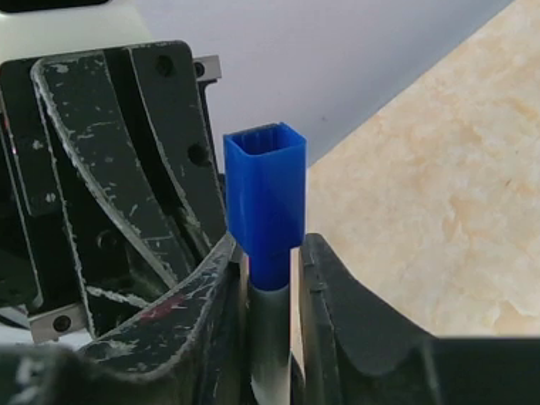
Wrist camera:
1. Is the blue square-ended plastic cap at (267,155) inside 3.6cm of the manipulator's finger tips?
No
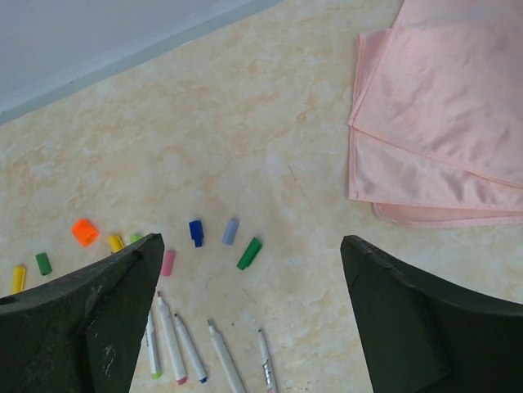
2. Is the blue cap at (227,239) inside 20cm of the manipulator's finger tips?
No
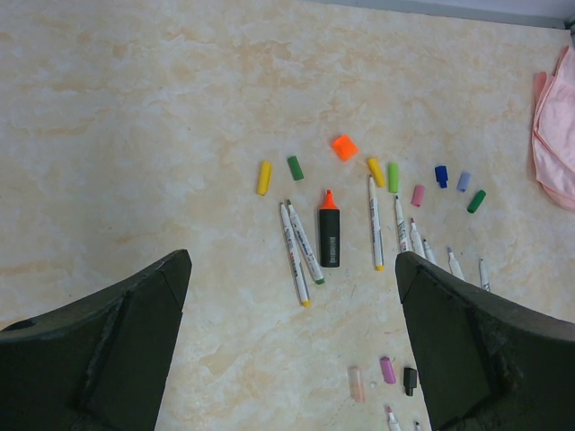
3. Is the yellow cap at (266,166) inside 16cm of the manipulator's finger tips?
No
